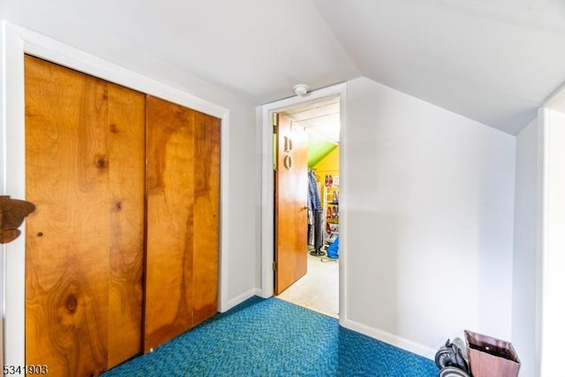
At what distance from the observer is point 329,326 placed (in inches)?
76.8

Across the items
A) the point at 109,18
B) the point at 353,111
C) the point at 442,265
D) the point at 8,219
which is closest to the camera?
the point at 8,219

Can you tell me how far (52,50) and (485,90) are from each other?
216cm

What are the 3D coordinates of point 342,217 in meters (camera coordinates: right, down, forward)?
(0.52, 0.25, 1.96)

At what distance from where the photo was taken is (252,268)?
246 cm

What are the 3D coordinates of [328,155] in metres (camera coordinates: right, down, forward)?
(1.01, -0.71, 4.91)

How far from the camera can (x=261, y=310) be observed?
86.0 inches

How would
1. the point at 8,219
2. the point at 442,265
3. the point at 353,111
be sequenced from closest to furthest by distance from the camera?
the point at 8,219
the point at 442,265
the point at 353,111

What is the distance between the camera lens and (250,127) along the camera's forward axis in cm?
242

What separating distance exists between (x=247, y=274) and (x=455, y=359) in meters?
1.76

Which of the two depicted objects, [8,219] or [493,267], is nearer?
[8,219]

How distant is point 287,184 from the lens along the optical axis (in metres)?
2.67

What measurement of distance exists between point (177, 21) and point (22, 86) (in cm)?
81

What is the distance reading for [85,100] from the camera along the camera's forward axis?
1319 mm

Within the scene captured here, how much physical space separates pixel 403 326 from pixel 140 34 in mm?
2651

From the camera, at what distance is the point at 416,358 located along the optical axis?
1.59 m

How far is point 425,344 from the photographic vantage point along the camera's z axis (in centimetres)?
159

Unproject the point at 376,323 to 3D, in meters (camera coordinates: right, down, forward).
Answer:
(0.75, 1.07, 1.79)

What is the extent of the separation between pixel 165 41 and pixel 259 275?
2.21m

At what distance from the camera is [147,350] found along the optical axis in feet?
5.28

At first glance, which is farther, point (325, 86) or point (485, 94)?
point (325, 86)

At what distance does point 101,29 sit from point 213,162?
3.60 ft

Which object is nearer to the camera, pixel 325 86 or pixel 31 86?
pixel 31 86
